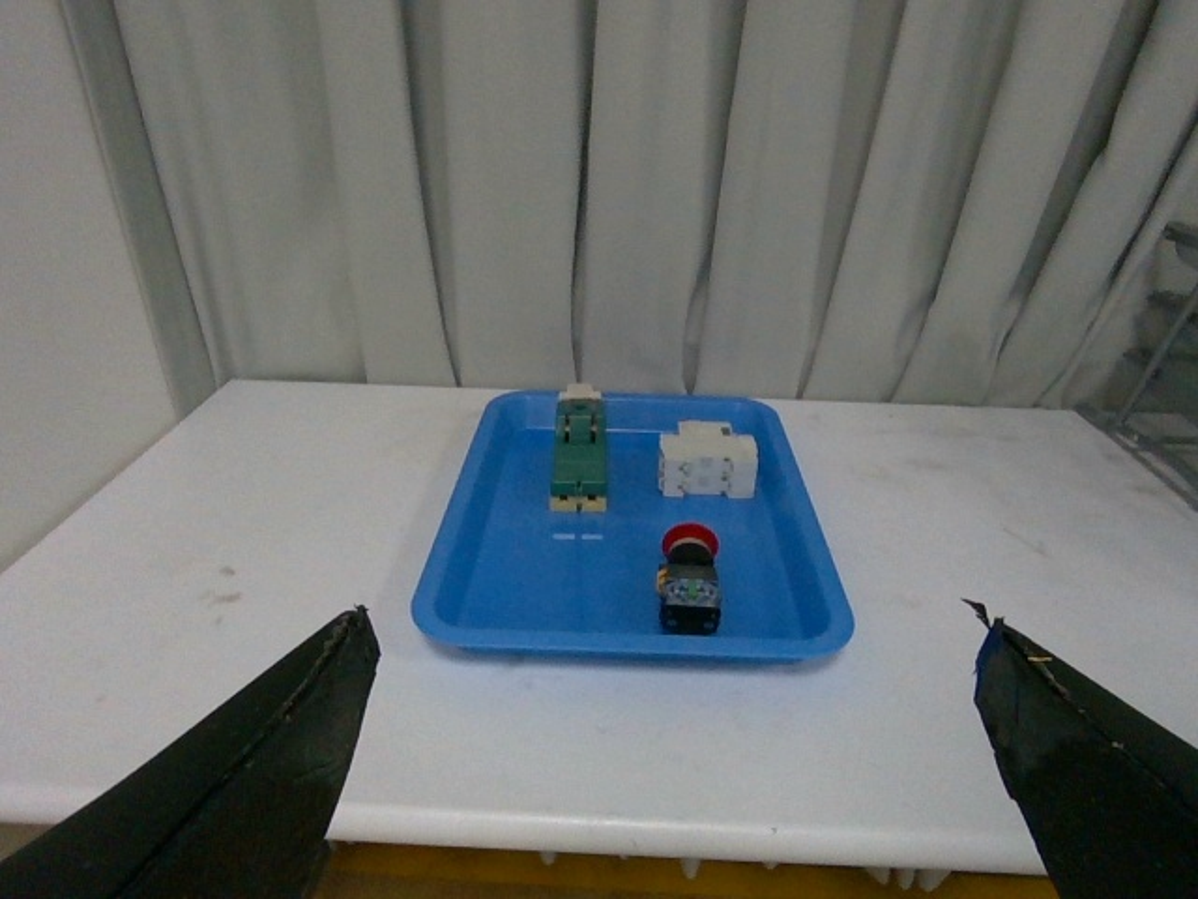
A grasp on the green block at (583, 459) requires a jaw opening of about 4 centimetres.
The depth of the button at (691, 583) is 46 centimetres.
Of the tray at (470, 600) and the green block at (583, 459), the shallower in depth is the tray.
